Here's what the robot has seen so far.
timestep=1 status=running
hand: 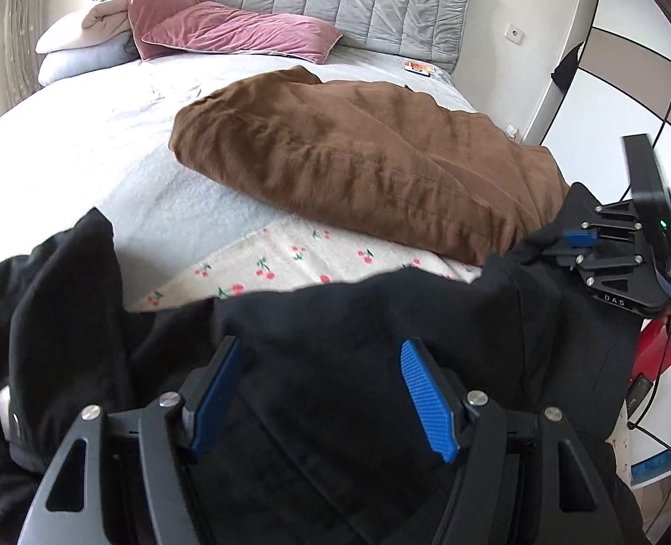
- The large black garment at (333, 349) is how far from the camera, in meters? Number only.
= 0.134
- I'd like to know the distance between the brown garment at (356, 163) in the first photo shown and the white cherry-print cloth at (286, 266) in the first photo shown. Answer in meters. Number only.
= 0.115
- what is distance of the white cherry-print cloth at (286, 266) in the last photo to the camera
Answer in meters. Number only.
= 0.214
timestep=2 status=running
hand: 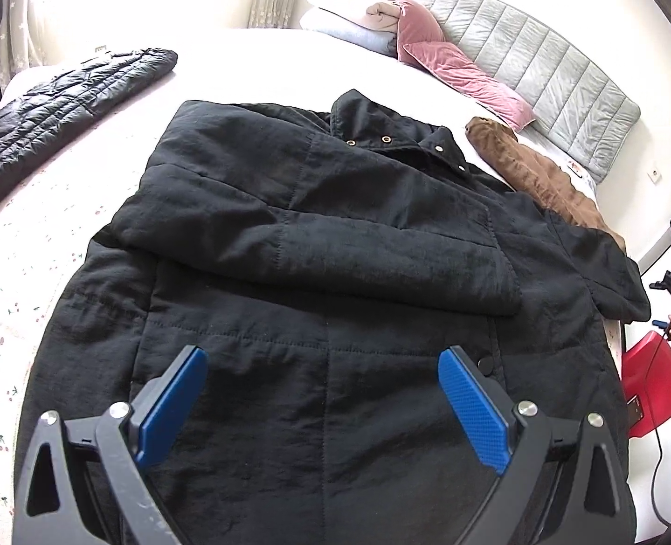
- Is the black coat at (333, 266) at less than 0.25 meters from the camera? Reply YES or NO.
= YES
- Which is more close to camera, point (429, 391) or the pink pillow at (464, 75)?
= point (429, 391)
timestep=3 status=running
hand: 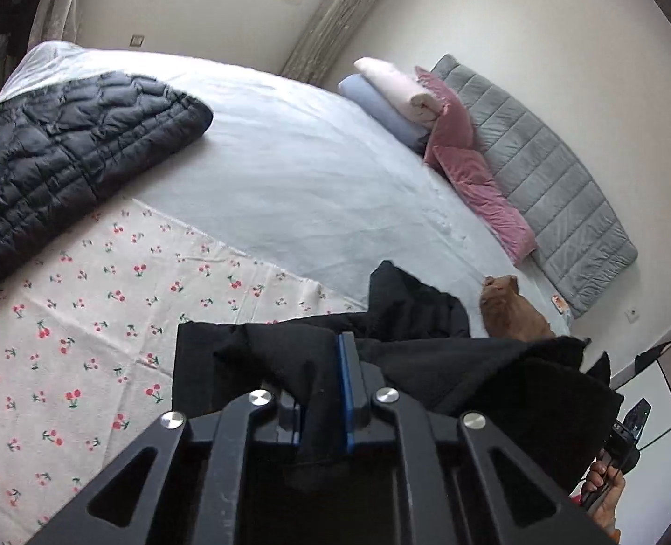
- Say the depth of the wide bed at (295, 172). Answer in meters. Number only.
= 0.535
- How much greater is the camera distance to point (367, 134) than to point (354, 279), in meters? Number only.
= 0.641
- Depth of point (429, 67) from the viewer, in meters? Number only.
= 1.614
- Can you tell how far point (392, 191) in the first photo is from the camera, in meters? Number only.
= 0.242
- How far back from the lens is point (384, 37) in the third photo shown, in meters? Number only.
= 1.737
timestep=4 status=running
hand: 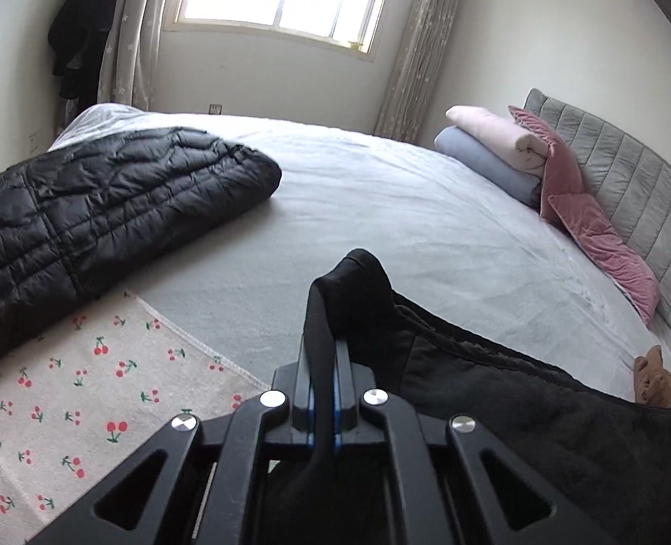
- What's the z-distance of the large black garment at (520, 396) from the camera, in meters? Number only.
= 0.174
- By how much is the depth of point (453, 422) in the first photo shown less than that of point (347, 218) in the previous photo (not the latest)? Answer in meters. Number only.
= 0.462
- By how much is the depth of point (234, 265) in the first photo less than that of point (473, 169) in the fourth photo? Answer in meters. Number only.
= 0.997
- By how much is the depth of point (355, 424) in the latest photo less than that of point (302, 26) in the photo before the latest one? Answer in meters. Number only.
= 1.579
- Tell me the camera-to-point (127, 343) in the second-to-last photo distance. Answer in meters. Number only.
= 0.195
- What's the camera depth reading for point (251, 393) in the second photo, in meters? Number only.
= 0.145
